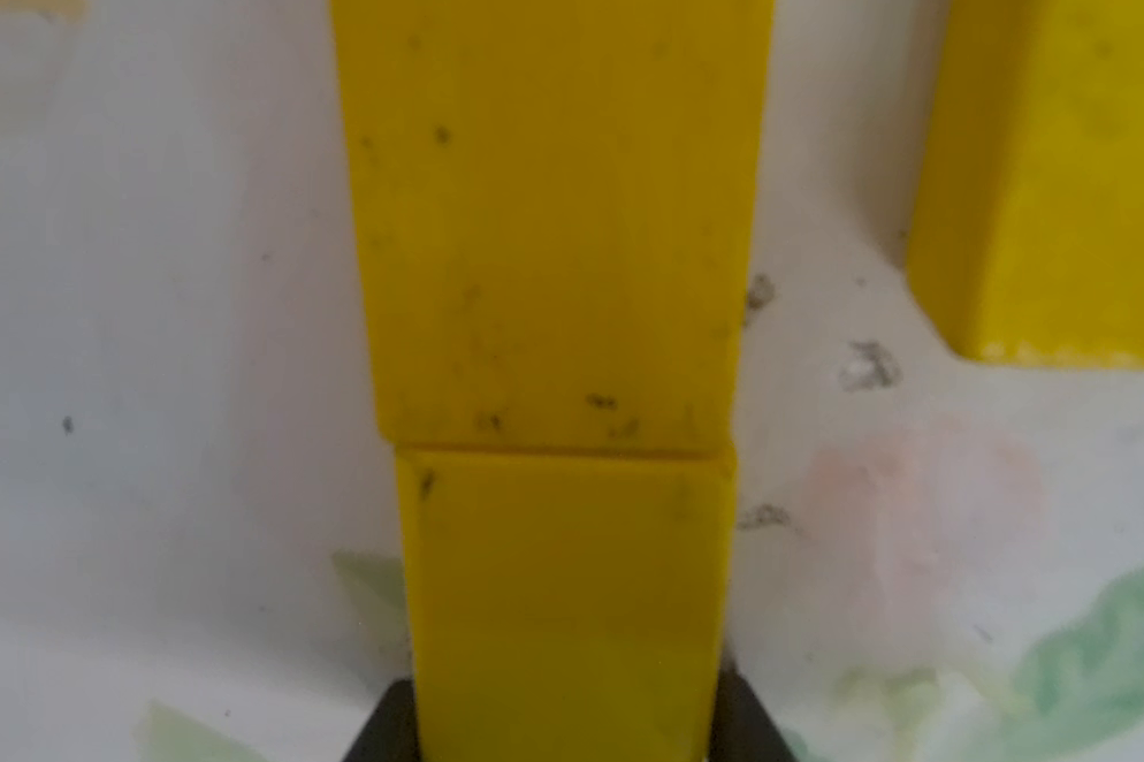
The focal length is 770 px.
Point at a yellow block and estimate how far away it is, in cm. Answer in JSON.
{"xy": [564, 556], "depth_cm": 6.9}
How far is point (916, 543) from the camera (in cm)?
8.4
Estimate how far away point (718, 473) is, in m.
0.065
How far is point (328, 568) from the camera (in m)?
0.091
